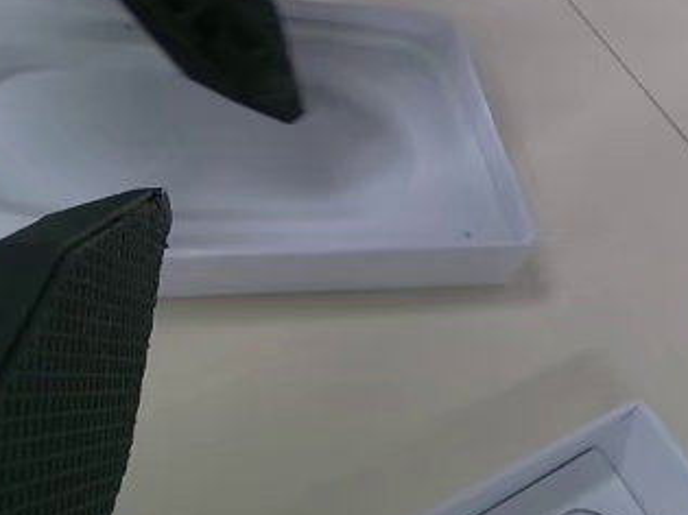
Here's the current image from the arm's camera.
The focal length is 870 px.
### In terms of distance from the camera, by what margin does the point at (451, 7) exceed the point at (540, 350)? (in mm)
74

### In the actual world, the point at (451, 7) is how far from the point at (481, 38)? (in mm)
17

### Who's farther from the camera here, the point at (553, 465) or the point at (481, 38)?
point at (481, 38)

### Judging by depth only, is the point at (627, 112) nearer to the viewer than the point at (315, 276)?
No.

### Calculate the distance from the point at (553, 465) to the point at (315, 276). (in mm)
74

